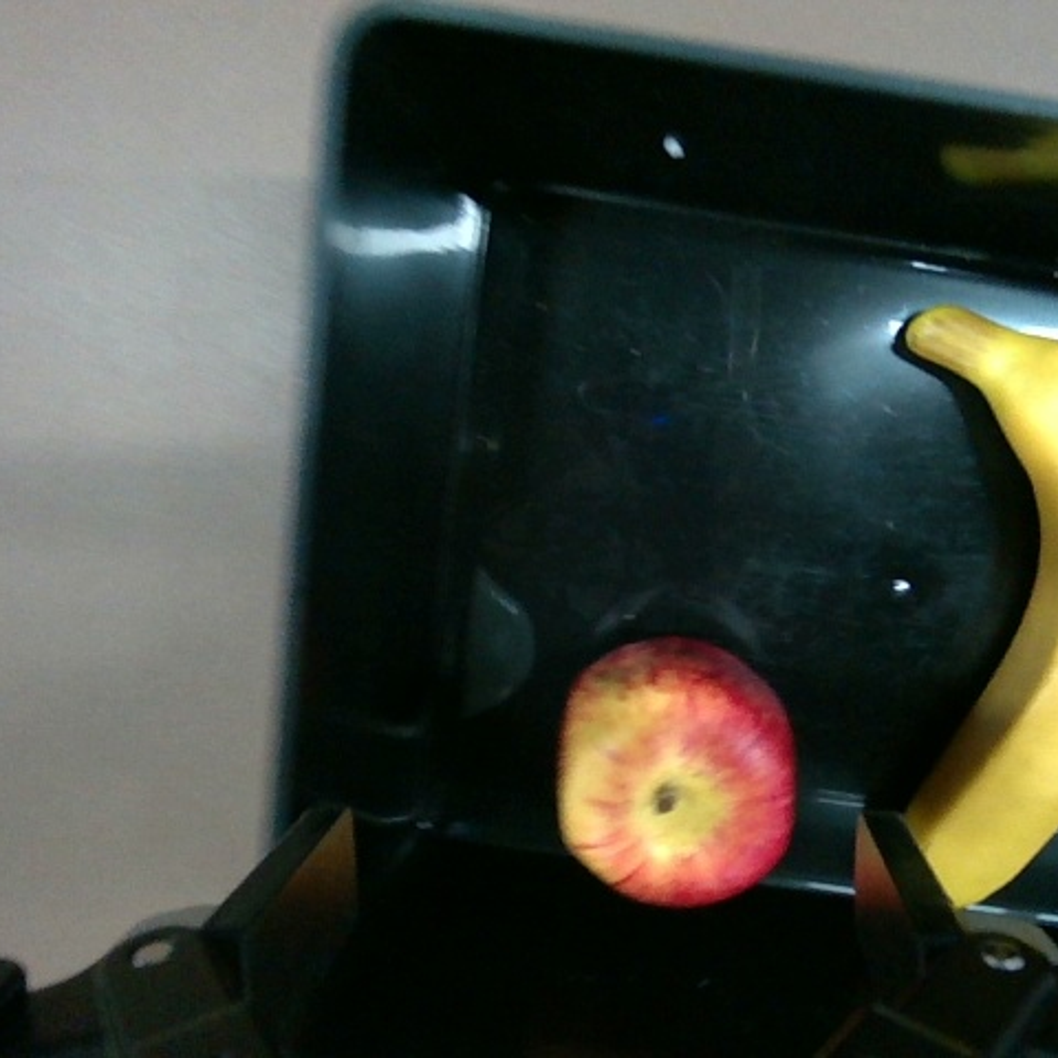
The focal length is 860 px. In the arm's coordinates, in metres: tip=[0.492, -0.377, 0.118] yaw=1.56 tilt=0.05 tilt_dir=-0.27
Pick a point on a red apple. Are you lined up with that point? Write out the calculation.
Red apple: at (675, 770)
Going straight down, the gripper lands at: (622, 746)
Offset right in the picture ≈ 0.013 m
Offset up in the picture ≈ -0.006 m
Picture right, in the arm's axes = (cos(yaw), sin(yaw)) = (cos(1.56), sin(1.56)) = (0.011, 1.000)
Picture up, in the arm's axes = (-sin(yaw), cos(yaw)) = (-1.000, 0.011)
Move = offset right × picture right + offset up × picture up = 0.013 × (0.011, 1.000) + (-0.006) × (-1.000, 0.011) = (0.006, 0.013) m
New position = tip + move = (0.492, -0.377) + (0.006, 0.013) = (0.498, -0.364) m
Distance to move = √(0.006² + 0.013²) = 0.014 m
Lined up (within 0.02 m)? 0.014 < 0.02, so yes
